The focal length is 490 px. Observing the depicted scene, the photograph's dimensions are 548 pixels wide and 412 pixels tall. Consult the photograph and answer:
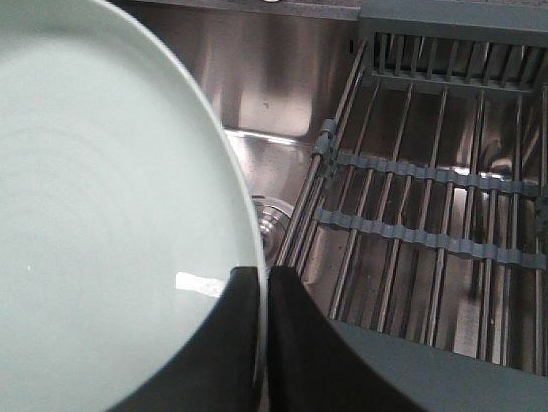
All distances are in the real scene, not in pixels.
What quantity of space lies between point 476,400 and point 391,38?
0.351 meters

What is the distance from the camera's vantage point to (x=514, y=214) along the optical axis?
1.332 feet

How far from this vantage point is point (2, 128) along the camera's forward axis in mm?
174

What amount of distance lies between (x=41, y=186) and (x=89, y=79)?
0.132 feet

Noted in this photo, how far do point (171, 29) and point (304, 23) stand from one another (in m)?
0.166

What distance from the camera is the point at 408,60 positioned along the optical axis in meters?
0.501

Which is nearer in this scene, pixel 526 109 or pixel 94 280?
pixel 94 280

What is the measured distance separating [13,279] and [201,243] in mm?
70

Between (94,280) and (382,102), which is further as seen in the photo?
(382,102)

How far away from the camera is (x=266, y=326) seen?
10.7 centimetres

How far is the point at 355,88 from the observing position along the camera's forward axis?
0.463 meters

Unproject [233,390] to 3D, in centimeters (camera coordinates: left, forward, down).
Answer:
(0.6, 6.9, 2.5)

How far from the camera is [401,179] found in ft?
1.521

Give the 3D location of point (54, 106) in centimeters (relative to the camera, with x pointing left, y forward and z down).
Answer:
(7.6, 16.9, -3.5)

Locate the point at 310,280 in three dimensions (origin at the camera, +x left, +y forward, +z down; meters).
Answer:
(-0.035, 0.475, 0.071)

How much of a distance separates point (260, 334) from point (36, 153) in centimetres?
11.3

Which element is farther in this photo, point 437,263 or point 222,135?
point 437,263

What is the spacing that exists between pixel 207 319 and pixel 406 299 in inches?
14.42

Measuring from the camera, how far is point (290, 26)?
52.0cm

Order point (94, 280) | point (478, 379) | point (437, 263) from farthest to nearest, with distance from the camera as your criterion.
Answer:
point (437, 263), point (478, 379), point (94, 280)

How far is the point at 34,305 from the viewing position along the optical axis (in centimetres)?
16.8

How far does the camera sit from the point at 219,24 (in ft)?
1.803

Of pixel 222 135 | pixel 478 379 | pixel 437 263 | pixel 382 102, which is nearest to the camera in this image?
pixel 222 135
